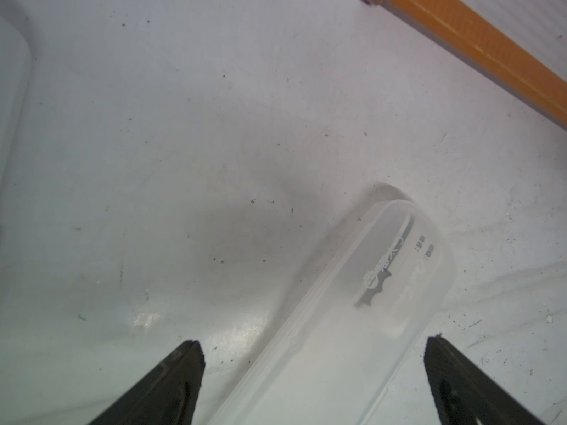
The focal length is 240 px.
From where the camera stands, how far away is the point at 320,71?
14.2 cm

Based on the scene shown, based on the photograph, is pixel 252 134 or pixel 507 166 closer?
pixel 252 134

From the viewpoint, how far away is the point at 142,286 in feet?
0.425

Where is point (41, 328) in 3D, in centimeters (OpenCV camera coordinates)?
(-11.2, 5.1, 12.2)

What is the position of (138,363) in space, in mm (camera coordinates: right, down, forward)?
(-75, 74, 131)

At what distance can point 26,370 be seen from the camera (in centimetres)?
12.1

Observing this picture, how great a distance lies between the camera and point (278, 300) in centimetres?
14.5

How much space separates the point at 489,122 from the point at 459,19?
7.8cm

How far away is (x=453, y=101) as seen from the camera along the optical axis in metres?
0.163

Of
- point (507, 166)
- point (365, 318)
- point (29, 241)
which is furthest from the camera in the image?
point (507, 166)

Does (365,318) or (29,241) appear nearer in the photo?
(29,241)

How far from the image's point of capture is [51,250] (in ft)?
0.397

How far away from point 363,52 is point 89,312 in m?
0.203

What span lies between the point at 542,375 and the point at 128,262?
346mm

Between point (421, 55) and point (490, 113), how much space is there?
0.074 metres

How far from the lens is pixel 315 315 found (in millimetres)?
150

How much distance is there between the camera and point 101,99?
12.2cm

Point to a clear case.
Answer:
[359,312]
